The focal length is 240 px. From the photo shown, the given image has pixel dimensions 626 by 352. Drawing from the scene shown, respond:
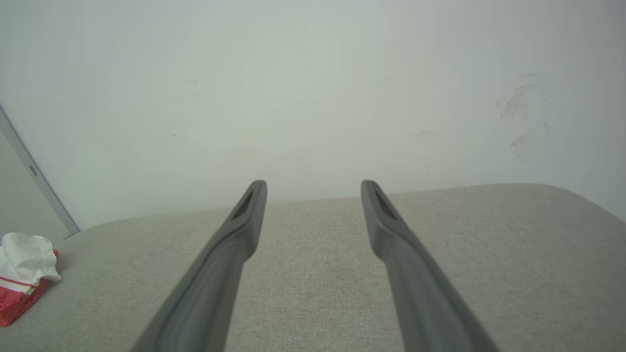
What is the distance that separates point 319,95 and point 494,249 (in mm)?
433

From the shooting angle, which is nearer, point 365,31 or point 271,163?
point 365,31

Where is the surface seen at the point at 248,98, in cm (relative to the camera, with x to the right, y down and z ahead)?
(-15.4, -18.4, 57.5)

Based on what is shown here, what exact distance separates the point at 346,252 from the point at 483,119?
447 millimetres

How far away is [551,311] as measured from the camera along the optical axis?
20.5cm

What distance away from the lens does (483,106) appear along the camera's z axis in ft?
1.66

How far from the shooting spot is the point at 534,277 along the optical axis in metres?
0.24

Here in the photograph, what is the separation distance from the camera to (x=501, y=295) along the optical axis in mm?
230

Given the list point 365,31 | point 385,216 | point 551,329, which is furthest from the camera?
point 365,31

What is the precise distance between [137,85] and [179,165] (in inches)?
9.19

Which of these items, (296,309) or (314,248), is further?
(314,248)

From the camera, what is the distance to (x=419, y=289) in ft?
0.21

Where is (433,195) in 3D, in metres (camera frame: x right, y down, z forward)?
(0.221, 0.038, 0.430)

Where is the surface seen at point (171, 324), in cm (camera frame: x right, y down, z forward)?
(-3.2, 3.4, 5.2)

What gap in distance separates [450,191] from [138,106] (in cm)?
77.8

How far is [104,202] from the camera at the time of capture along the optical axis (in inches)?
31.25

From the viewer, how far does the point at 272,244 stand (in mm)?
368

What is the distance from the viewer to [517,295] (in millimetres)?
227

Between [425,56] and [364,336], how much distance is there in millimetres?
512

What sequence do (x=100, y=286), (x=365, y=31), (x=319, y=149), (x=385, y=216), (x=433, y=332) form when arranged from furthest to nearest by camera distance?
(x=319, y=149) → (x=365, y=31) → (x=100, y=286) → (x=385, y=216) → (x=433, y=332)

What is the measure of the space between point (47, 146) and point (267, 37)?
82.9 cm

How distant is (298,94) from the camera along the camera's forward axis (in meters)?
0.55

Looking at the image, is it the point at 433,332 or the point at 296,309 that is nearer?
the point at 433,332
